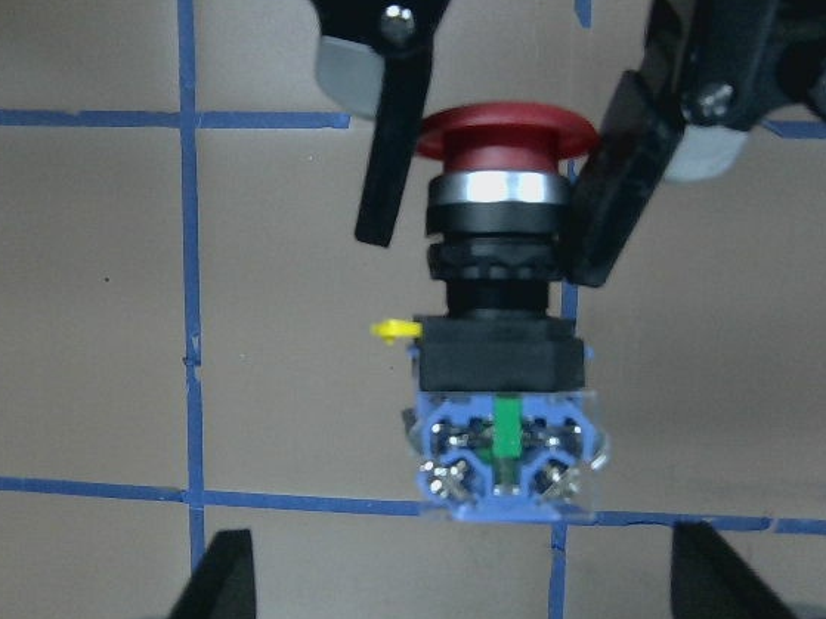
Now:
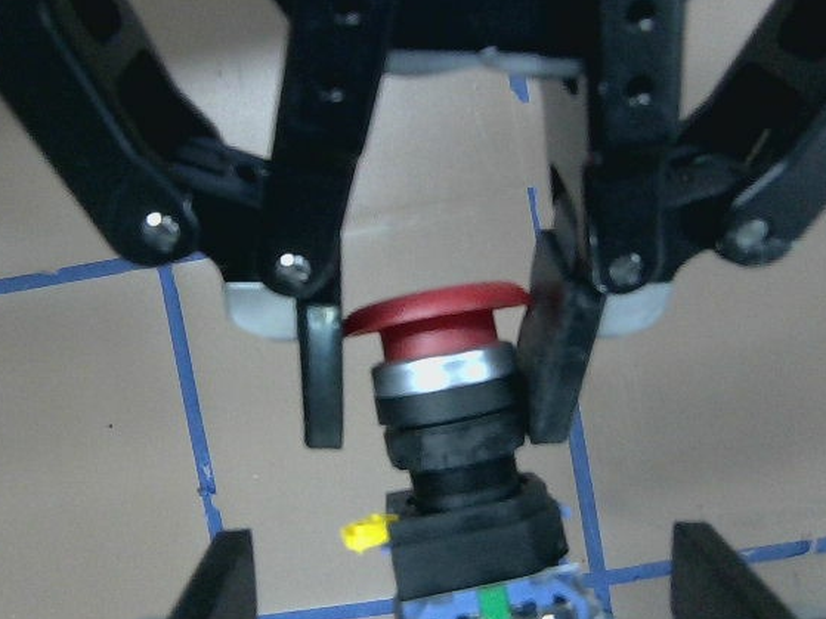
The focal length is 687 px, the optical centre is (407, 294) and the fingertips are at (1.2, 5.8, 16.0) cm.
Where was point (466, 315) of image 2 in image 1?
[536, 135]
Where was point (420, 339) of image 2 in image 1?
[486, 152]
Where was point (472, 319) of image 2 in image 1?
[539, 144]
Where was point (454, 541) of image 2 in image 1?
[482, 346]
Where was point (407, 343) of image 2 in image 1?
[472, 155]
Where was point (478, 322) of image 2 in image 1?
[544, 149]
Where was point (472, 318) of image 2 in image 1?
[540, 142]
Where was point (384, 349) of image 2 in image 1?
[446, 165]
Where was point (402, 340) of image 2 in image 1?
[468, 152]
